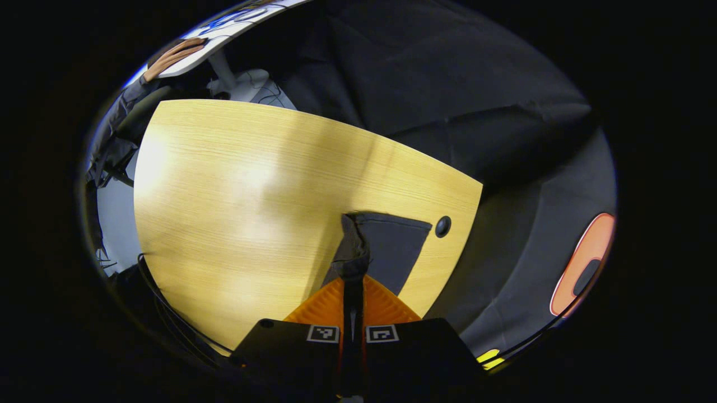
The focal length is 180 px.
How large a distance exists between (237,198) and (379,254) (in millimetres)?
252

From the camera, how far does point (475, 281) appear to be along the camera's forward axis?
340mm

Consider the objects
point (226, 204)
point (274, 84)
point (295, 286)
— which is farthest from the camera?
point (274, 84)

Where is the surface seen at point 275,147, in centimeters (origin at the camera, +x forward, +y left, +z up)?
(21.4, 11.0, 8.9)

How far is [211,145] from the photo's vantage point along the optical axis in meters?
0.177

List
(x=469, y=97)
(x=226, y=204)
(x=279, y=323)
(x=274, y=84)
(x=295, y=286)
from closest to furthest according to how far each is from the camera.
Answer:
(x=279, y=323)
(x=226, y=204)
(x=295, y=286)
(x=469, y=97)
(x=274, y=84)

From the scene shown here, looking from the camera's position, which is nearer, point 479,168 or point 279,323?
point 279,323

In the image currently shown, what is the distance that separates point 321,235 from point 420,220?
0.182 metres

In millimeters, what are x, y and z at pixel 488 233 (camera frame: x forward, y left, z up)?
(350, -321, -79)

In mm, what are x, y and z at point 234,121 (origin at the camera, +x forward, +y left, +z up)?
(181, 172, 133)

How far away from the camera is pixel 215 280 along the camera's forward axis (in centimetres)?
22.0

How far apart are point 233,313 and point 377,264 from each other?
0.337 m

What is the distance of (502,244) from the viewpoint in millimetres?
304

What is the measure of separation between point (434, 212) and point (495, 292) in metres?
0.285

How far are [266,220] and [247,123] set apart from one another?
0.160 m

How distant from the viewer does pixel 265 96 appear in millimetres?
708

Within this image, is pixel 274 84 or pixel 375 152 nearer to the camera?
pixel 375 152

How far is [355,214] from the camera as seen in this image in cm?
27.3

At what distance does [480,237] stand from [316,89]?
0.936m

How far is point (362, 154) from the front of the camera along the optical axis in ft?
0.840

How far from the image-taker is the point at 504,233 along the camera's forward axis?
0.308m

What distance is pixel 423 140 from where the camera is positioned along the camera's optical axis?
0.619 m

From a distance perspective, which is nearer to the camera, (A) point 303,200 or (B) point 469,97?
(A) point 303,200
